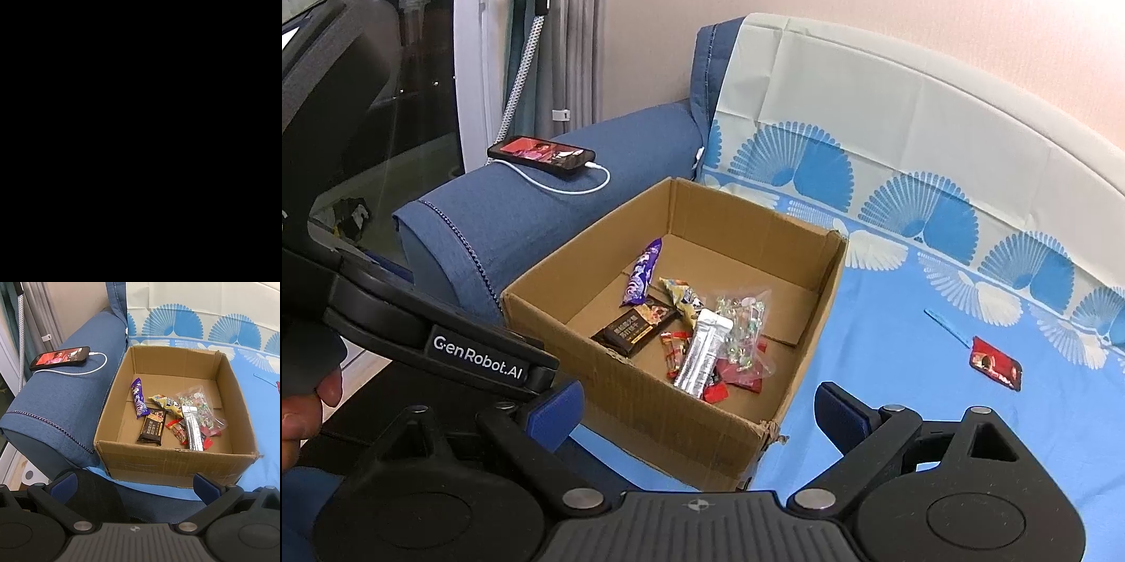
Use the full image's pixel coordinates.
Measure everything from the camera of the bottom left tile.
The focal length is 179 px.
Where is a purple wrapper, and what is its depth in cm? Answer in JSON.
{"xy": [139, 399], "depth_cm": 45.1}
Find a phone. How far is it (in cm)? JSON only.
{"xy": [60, 358], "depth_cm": 39.8}
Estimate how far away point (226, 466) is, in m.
0.276
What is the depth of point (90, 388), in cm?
40.1
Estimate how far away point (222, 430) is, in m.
0.399
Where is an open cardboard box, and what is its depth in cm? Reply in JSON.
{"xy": [172, 462], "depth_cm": 29.2}
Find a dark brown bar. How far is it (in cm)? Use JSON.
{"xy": [152, 427], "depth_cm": 40.0}
